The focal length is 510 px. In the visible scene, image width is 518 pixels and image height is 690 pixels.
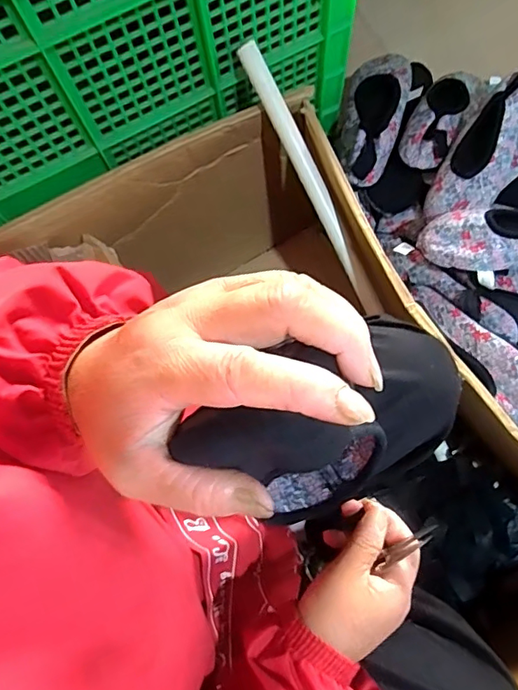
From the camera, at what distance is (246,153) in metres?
0.69

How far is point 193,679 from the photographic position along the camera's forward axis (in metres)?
0.29

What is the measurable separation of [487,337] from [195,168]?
434 mm

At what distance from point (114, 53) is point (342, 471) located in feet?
1.55

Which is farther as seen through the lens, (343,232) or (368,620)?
(343,232)

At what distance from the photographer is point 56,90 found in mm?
557

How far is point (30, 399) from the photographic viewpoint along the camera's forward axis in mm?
240

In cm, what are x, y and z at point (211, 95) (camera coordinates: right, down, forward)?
(-5.5, -30.0, 65.7)

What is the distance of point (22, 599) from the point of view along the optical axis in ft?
0.66

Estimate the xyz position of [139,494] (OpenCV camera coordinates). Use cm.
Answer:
(-4.6, 5.9, 19.7)

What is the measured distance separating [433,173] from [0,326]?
70.6cm

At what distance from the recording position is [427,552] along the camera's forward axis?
688mm

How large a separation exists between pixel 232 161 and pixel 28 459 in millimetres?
536

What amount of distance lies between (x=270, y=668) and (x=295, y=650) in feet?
0.06

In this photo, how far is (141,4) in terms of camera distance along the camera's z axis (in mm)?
518

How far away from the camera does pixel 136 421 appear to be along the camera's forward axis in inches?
7.64

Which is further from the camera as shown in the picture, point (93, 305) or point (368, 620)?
point (368, 620)

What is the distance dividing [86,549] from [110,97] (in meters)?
0.52

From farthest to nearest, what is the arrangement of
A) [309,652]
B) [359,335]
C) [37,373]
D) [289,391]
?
[309,652]
[37,373]
[359,335]
[289,391]

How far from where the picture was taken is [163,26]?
0.55 m

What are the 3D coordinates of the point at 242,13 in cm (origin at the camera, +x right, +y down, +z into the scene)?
(-1.5, -35.3, 58.6)

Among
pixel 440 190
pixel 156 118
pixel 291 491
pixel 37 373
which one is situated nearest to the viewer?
pixel 37 373

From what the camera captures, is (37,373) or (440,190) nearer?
(37,373)
